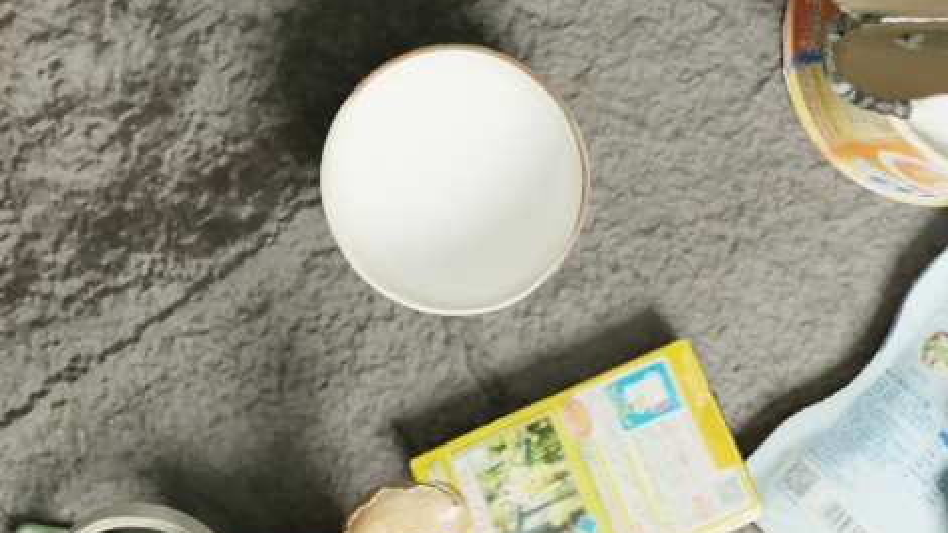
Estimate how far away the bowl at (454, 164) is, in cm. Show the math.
Endpoints: (454, 45), (454, 316)
Real size ≈ 11.8 cm
Apparent size = 316 - 45 = 271 px
Focal length ≈ 1850 px
Depth = focal length × real size / apparent size = 1850 × 11.8 / 271 = 80.6 cm
